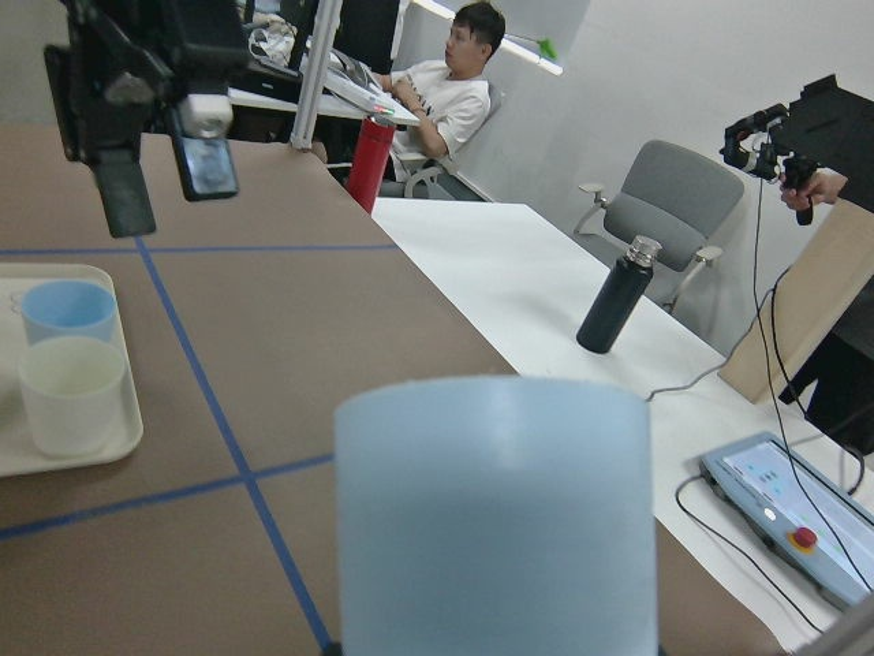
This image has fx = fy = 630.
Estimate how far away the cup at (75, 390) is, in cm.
52.9
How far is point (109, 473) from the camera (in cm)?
52.7
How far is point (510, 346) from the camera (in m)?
1.088
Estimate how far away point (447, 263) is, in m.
1.272
